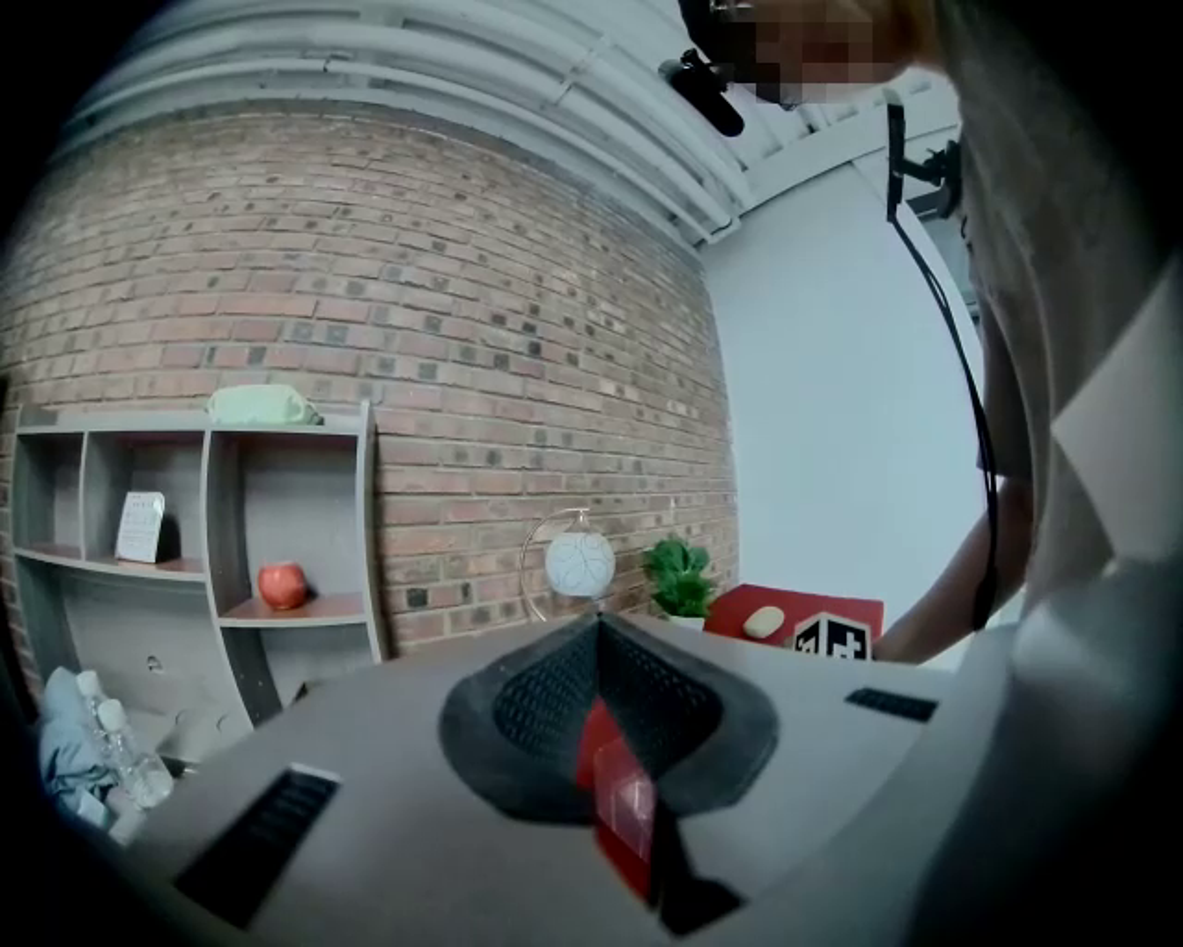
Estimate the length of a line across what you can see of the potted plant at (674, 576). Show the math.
Physical size ≈ 16.3 cm
Opposite edges: (649, 576), (707, 576)
Size in the image = 707 - 649 = 58 px
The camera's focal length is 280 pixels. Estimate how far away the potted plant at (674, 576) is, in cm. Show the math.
Depth = focal length * physical size / size in the image = 280 * 16.3 / 58 = 78.7 cm
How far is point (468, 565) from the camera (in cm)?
55.3
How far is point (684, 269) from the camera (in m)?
1.261
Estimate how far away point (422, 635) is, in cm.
47.6
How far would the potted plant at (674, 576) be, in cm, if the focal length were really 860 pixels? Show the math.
Depth = focal length * physical size / size in the image = 860 * 16.3 / 58 = 241.7 cm
